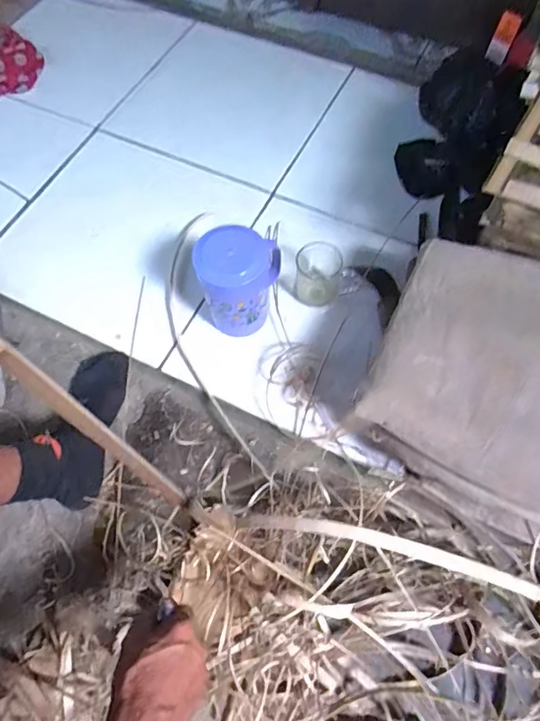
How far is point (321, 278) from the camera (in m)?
0.763
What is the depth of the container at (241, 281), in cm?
73.2
